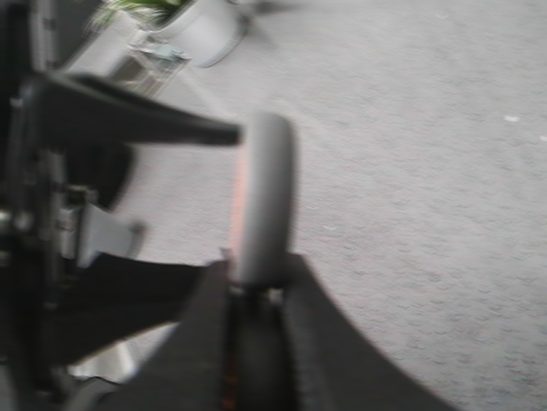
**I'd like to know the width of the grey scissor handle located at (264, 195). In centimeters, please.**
1.1 cm.

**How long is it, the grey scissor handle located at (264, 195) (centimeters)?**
3.5 cm.

